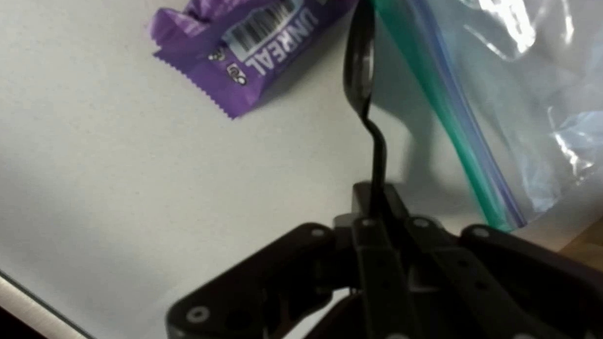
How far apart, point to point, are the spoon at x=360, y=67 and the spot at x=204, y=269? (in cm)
~13.1 cm
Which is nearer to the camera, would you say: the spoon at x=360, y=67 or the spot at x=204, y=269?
the spoon at x=360, y=67
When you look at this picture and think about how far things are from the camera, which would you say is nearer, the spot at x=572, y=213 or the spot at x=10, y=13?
the spot at x=10, y=13
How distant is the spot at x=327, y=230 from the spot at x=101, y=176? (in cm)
~11.5 cm
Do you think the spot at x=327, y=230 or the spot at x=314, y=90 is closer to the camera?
the spot at x=327, y=230
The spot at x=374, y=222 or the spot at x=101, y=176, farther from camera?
the spot at x=101, y=176
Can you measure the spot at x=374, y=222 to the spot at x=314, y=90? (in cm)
~6.2 cm
